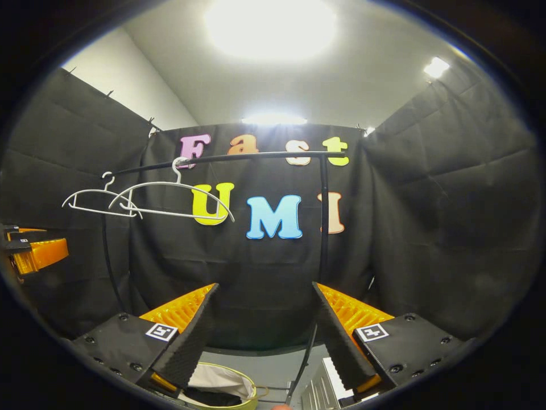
[request] I want the one farther from the camera, the spot at (x=265, y=81) or the spot at (x=248, y=184). Return JSON.
[reply] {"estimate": "spot at (x=265, y=81)"}
[request] Estimate the camera's range to the spot at (x=211, y=244). Use cm. Return JSON.
[reply] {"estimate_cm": 99.9}
[request] Which is farther from the spot the photo was taken from, the spot at (x=348, y=180) or the spot at (x=292, y=121)? Return JSON.
[reply] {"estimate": "spot at (x=292, y=121)"}
[request] I want to know how far the spot at (x=233, y=175) is from the spot at (x=248, y=184). Use cm. Return JSON.
[reply] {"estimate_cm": 12.9}
[request] What's the distance to the spot at (x=233, y=175) from the camera position (cm)? Return JSON.
[reply] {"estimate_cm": 114.7}
